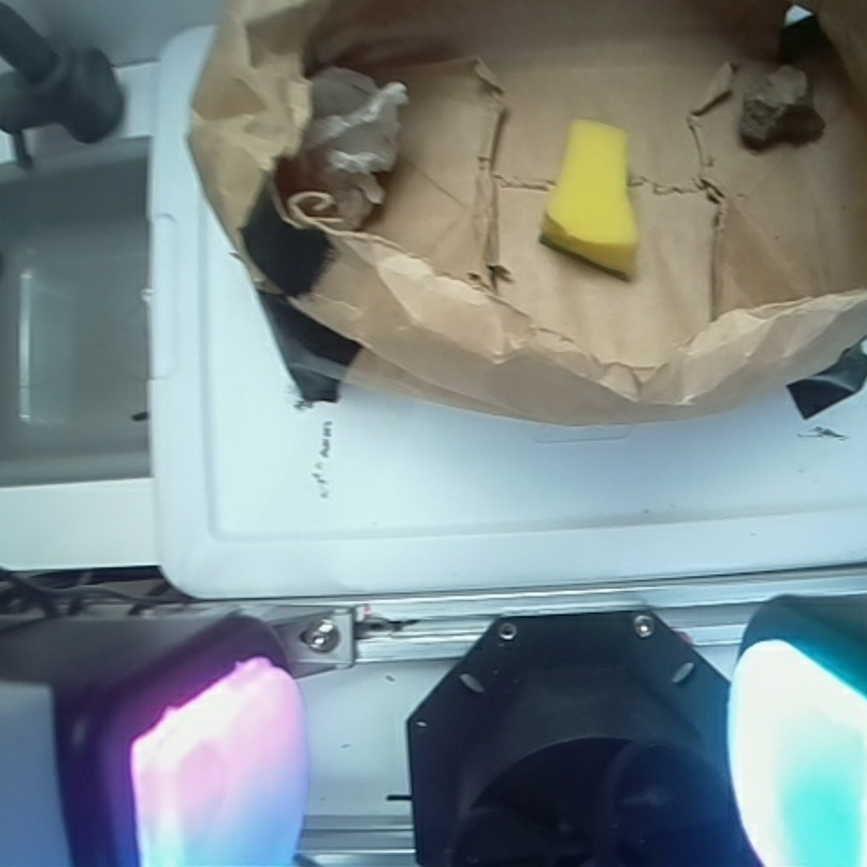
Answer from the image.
Side to side, the width of the green sponge is about 0.03 metres.
From where the picture was taken, the green sponge is about 0.26 metres away.
The white board lies at roughly 0.28 metres from the camera.
